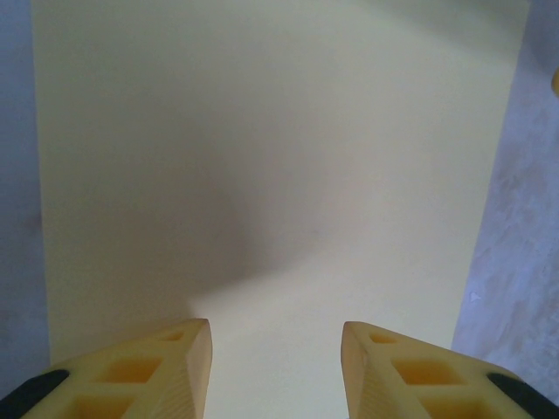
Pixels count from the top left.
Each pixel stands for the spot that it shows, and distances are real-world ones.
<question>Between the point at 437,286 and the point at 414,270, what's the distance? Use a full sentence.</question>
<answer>The estimated distance from the point at 414,270 to the point at 437,286 is 0.027 metres.</answer>
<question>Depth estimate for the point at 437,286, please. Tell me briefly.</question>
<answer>The point at 437,286 is at a depth of 0.174 metres.</answer>
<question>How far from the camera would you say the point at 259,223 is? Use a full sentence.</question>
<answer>The distance between the lens and the point at 259,223 is 0.103 metres.</answer>
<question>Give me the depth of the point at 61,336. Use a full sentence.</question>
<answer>In this image, the depth of the point at 61,336 is roughly 0.079 metres.</answer>
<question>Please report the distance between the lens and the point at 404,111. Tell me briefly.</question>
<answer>The point at 404,111 is at a depth of 0.128 metres.</answer>
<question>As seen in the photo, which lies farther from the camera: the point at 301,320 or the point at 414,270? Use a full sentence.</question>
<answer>Of the point at 301,320 and the point at 414,270, the one sitting further away is the point at 414,270.</answer>
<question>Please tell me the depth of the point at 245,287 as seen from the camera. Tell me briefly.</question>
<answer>The depth of the point at 245,287 is 0.105 metres.</answer>
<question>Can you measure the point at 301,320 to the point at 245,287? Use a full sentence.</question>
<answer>A straight line from the point at 301,320 to the point at 245,287 would be 0.030 metres long.</answer>
